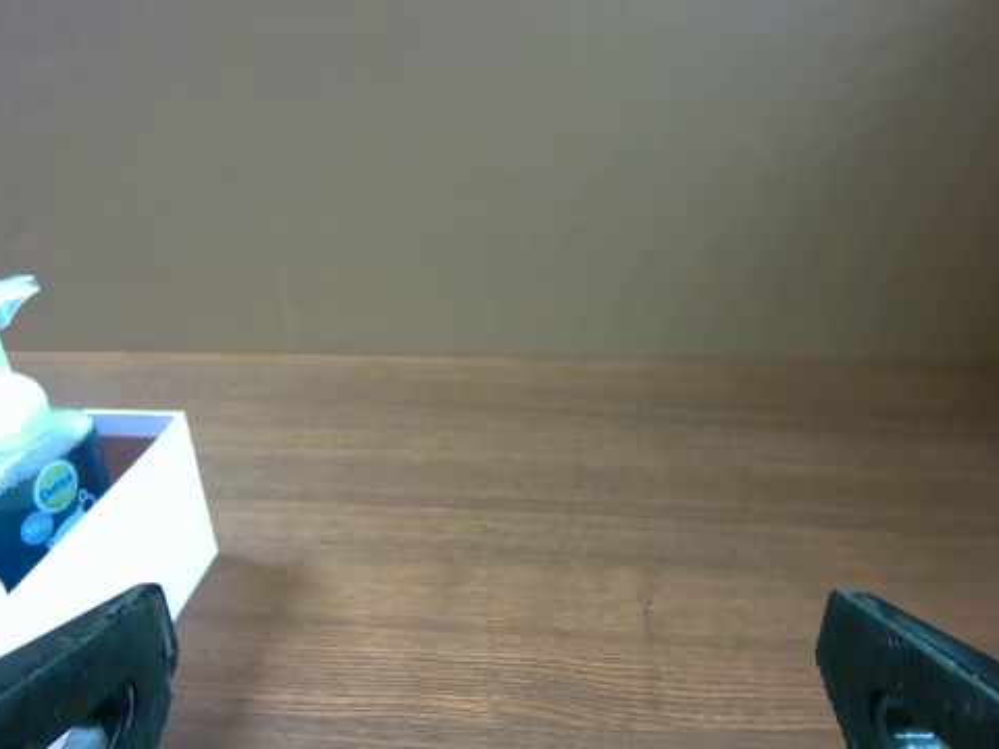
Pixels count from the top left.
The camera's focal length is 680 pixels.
The gap from the gripper tips to the box at pixel (x=142, y=537) is around 10.9 in.
